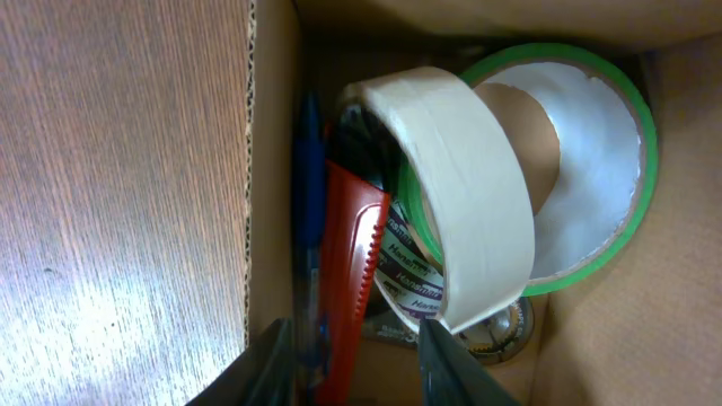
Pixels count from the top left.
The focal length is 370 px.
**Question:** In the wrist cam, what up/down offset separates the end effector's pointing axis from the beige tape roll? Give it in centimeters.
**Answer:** In the gripper's frame, the beige tape roll's up/down displacement from the approach line is 4.9 cm up.

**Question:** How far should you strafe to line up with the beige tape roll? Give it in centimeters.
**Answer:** Laterally, the beige tape roll lies away from the gripper tips by 2.4 cm right.

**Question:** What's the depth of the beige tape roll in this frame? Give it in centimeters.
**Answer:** The camera sees the beige tape roll at a depth of 10.4 cm.

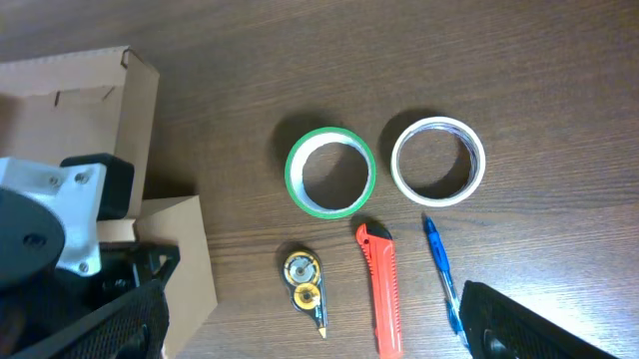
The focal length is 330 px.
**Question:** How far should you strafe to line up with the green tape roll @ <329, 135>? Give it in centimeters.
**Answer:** Laterally, the green tape roll @ <329, 135> lies away from the gripper tips by 1.2 cm right.

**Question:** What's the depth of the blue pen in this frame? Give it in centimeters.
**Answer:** The camera sees the blue pen at a depth of 33.5 cm.

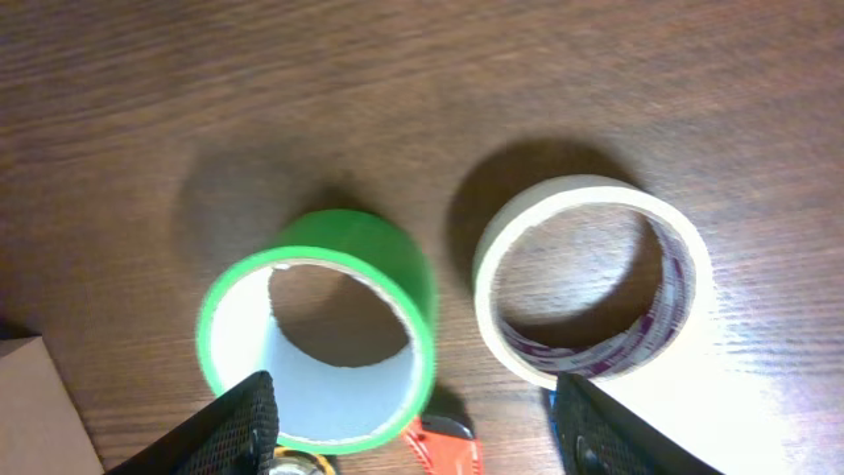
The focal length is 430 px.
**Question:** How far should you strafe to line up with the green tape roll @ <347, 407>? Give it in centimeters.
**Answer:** Laterally, the green tape roll @ <347, 407> lies away from the gripper tips by 3.2 cm left.

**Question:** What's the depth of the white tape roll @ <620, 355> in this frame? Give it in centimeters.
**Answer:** The camera sees the white tape roll @ <620, 355> at a depth of 18.8 cm.

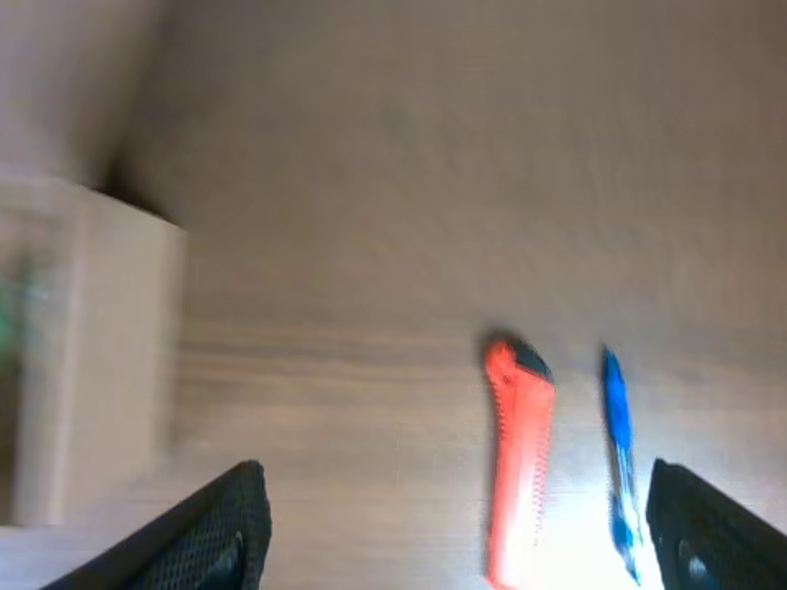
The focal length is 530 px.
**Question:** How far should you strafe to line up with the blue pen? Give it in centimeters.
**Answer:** Laterally, the blue pen lies away from the gripper tips by 9.4 cm right.

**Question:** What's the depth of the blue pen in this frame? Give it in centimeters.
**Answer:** The camera sees the blue pen at a depth of 32.5 cm.

